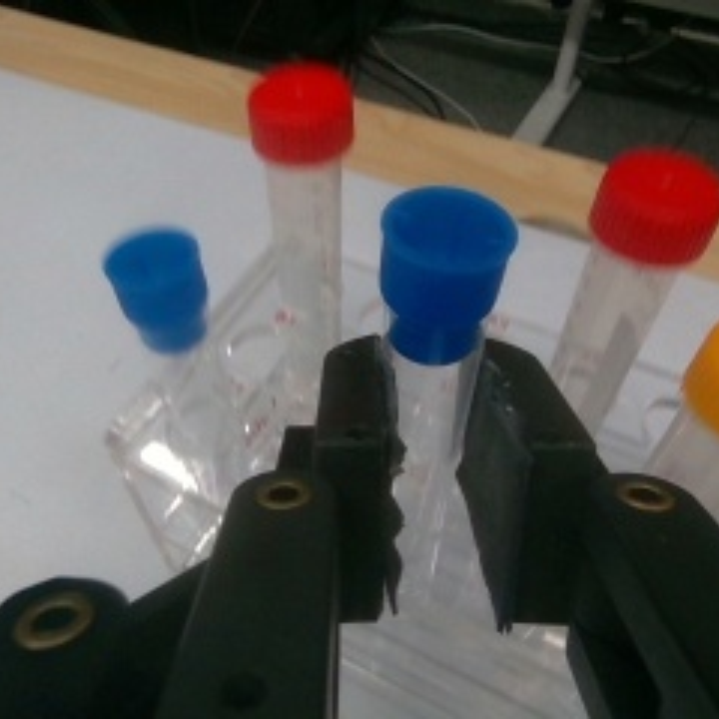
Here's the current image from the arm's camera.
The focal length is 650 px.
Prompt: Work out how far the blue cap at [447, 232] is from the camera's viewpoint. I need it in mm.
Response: 64 mm.

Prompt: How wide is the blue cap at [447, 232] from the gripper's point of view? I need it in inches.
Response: 0.5 in.

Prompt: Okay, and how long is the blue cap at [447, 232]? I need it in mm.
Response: 20 mm.

